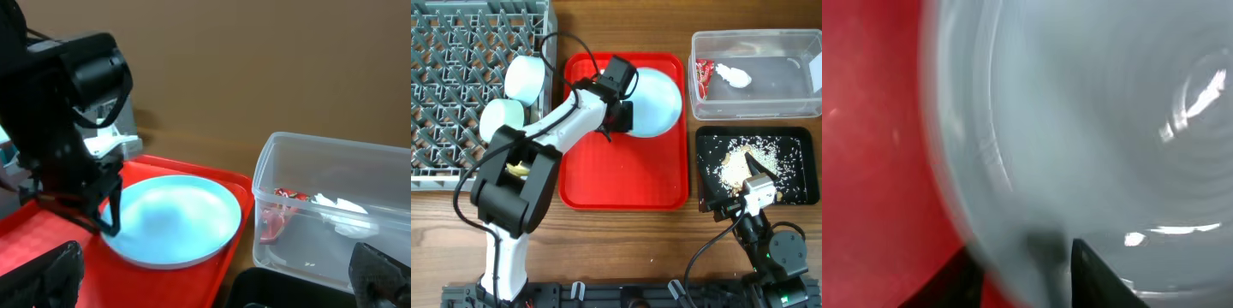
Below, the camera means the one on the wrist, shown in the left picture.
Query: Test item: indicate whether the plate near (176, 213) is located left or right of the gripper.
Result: Hmm, left.
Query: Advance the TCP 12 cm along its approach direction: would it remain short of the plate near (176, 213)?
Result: yes
